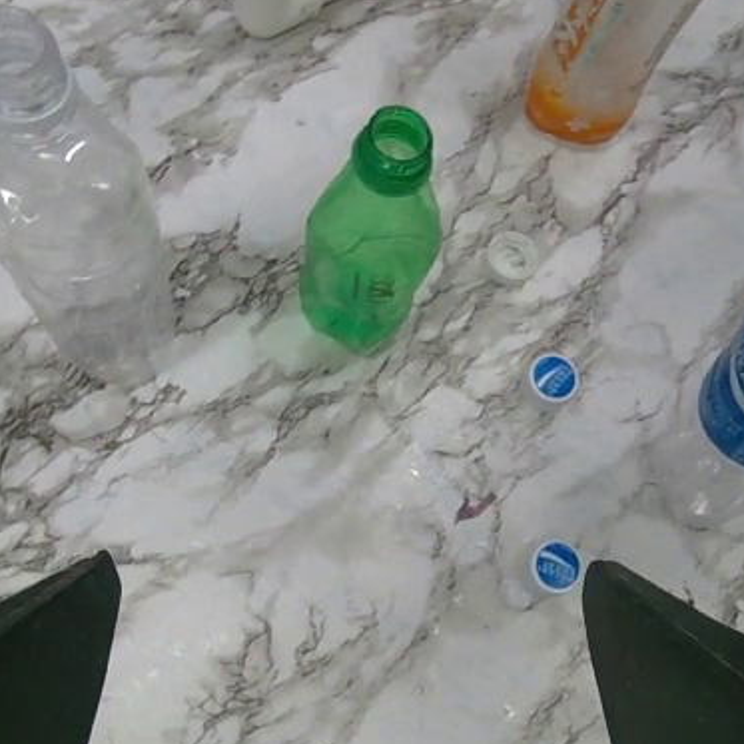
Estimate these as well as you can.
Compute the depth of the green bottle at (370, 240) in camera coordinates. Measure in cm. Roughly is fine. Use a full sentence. The range from the camera to the green bottle at (370, 240) is 33 centimeters.
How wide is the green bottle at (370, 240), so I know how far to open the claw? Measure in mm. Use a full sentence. A grasp on the green bottle at (370, 240) requires a jaw opening of about 56 millimeters.
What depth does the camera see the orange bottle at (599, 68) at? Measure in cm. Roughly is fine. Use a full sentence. Measured from the camera, the orange bottle at (599, 68) is 42 centimeters away.
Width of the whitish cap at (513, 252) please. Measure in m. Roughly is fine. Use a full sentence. The real-world width of the whitish cap at (513, 252) is close to 0.03 meters.
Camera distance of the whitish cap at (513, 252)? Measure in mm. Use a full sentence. Looking through the camera, the whitish cap at (513, 252) is about 466 millimeters away.
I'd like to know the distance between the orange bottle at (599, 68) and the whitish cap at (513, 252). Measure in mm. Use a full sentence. From the orange bottle at (599, 68) to the whitish cap at (513, 252) it is 106 millimeters.
